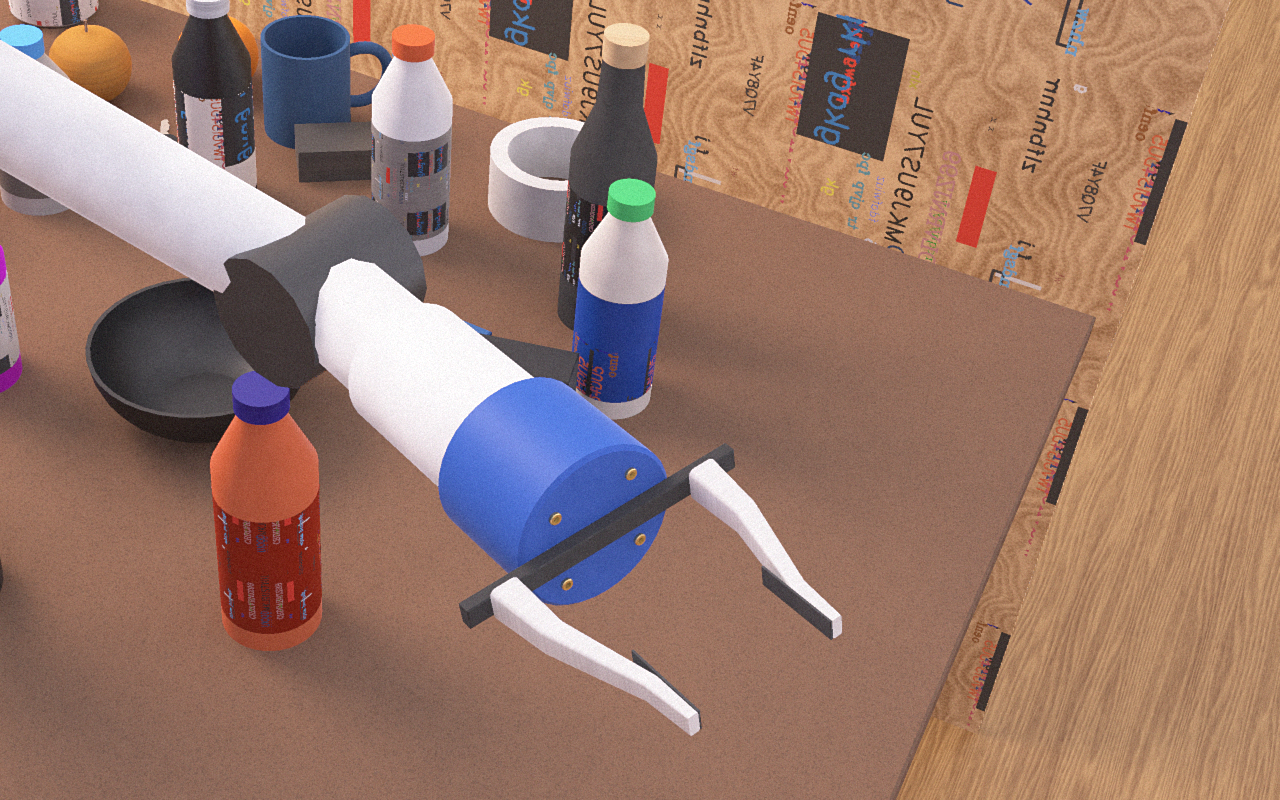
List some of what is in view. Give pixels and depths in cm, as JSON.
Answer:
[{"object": "bottle", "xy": [267, 521], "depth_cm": 98.9}]

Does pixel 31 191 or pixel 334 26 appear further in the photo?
pixel 334 26

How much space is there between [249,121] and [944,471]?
1.864 feet

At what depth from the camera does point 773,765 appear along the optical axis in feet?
3.382

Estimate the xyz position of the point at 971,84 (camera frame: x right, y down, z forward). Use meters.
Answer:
(0.295, -0.281, 1.610)

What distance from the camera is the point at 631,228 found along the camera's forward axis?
1.156m

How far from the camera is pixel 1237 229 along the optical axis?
2.938 meters

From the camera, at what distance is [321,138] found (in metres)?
1.418

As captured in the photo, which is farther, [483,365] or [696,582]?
[696,582]

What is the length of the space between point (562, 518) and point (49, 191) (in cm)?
29.0

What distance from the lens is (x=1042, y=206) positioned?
5.420ft

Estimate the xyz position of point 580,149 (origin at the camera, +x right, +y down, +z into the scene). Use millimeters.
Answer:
(-40, -170, 1224)

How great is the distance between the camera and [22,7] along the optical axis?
60.66 inches

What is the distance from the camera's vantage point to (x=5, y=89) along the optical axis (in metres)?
0.759

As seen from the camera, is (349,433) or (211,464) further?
(349,433)

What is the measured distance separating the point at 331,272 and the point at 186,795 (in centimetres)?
36.2

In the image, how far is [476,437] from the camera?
664mm

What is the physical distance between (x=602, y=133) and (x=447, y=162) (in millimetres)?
165
